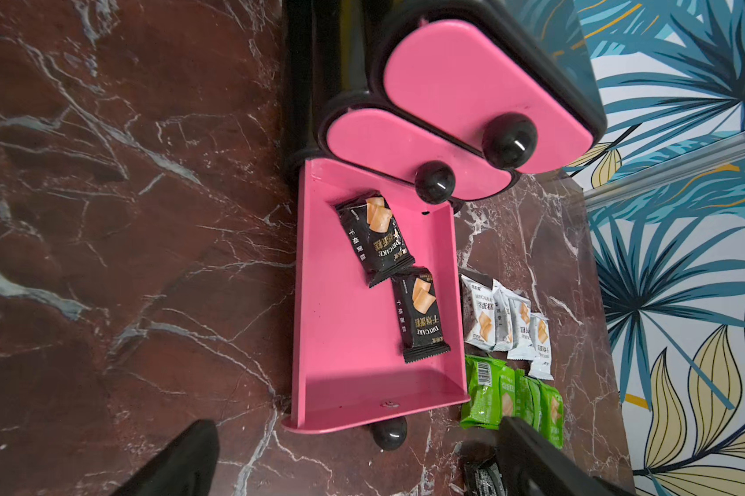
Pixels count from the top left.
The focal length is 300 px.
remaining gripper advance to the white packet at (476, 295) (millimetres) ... 241
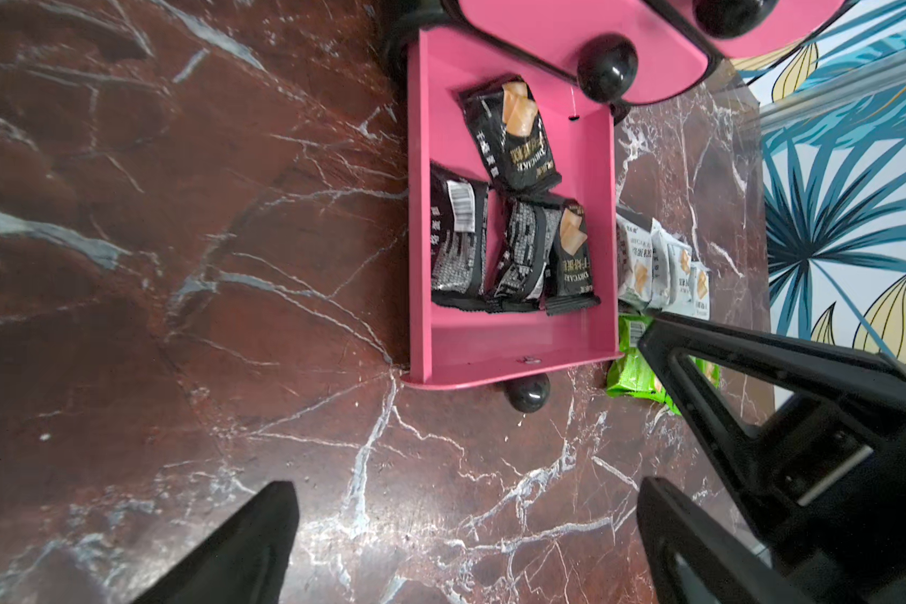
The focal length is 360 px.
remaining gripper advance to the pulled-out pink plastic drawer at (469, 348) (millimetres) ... 127
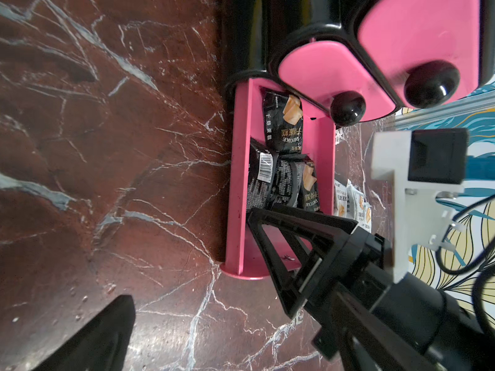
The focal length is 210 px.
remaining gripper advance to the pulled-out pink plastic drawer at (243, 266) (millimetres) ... 77
